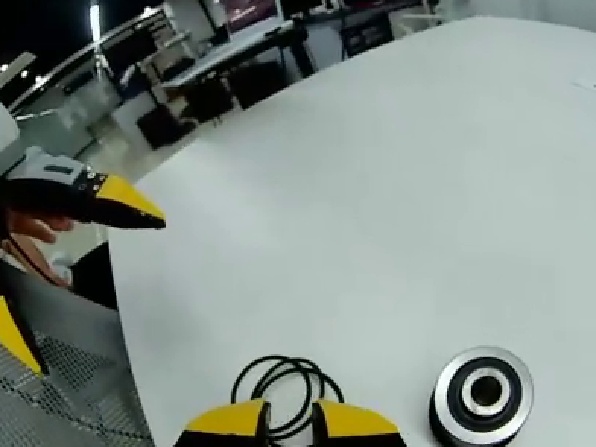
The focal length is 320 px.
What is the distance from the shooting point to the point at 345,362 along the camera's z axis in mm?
146

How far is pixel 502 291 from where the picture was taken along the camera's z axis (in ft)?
0.465

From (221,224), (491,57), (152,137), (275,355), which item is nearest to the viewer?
(275,355)

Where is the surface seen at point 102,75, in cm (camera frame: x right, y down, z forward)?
(-315.6, -248.5, 416.4)

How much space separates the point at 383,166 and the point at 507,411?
0.212 metres

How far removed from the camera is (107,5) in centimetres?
329.0

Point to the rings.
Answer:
[288,388]

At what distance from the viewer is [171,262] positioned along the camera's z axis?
263 mm

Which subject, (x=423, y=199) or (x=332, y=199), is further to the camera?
(x=332, y=199)

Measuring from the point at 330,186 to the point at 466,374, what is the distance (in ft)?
0.623

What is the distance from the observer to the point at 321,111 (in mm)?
408

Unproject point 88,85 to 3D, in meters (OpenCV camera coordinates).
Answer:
(-3.246, -2.224, 3.951)

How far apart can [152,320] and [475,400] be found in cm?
21.3

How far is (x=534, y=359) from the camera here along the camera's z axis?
0.109m

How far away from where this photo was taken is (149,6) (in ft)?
13.130

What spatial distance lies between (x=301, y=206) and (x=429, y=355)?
0.157m

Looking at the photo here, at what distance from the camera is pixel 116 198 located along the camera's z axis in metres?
0.165

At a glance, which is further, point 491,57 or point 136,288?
point 491,57
